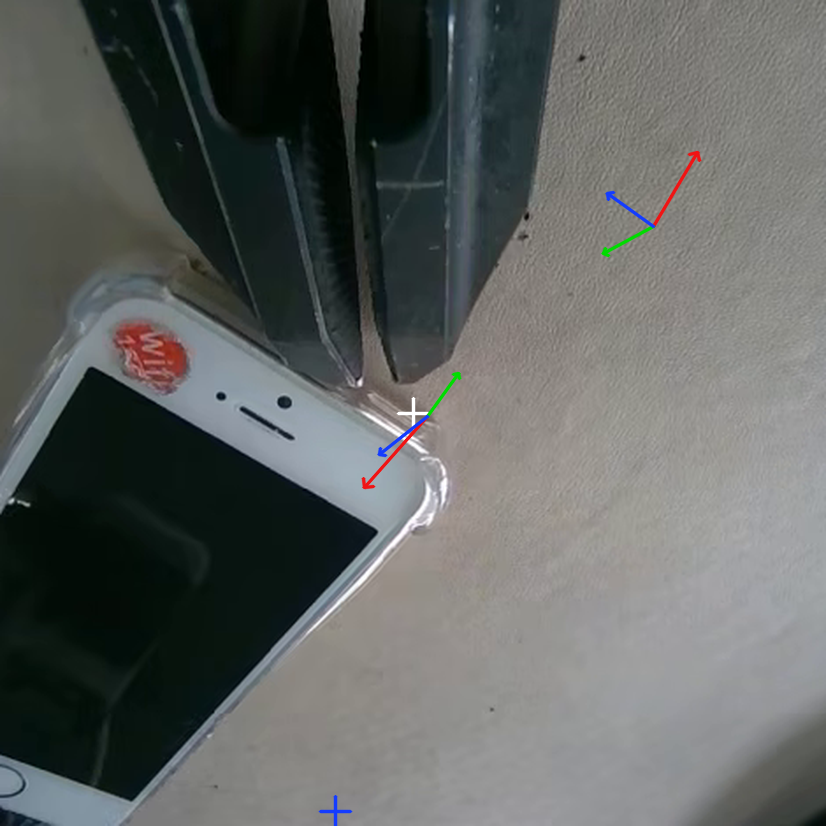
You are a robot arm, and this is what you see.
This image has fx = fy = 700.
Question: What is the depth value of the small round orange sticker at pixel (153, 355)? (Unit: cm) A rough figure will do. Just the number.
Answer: 9

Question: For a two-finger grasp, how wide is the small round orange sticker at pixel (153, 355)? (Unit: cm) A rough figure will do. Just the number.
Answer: 1

